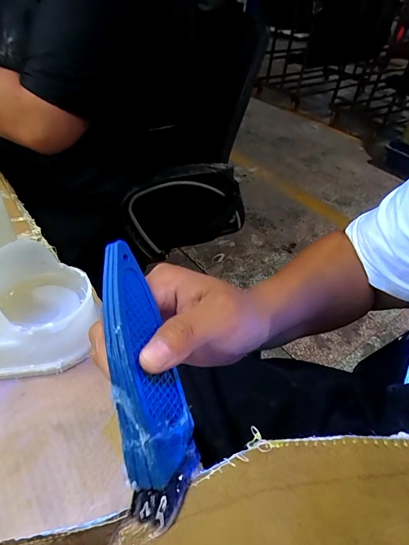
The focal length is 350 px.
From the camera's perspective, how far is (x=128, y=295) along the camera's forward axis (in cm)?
18.2

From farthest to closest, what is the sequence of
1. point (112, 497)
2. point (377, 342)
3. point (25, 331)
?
point (377, 342) → point (25, 331) → point (112, 497)

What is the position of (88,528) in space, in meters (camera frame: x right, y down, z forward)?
(-0.059, 0.130, 0.178)

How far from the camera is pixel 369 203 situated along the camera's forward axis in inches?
90.19

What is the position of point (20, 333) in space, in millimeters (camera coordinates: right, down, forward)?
(-149, 50, 282)

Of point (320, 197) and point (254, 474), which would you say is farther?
point (320, 197)

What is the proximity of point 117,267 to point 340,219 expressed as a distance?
82.34 inches

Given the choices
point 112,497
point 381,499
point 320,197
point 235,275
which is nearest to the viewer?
point 381,499

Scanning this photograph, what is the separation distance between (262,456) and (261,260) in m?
1.48

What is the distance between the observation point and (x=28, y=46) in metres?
0.49

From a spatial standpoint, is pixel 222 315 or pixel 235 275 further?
pixel 235 275

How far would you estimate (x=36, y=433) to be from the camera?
27.9 centimetres

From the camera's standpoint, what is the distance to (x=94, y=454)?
0.890 ft

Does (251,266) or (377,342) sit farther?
(251,266)

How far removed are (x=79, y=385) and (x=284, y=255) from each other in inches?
56.56

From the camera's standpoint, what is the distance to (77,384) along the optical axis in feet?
1.02

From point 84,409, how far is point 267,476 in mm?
196

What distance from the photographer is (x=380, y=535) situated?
0.435 ft

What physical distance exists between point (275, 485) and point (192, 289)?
10.8 cm

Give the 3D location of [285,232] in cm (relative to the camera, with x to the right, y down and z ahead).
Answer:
(41.8, -20.5, 179.9)

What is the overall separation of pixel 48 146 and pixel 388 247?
1.709ft

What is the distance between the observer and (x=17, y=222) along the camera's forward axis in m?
0.47

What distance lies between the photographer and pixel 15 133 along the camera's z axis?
0.53 metres
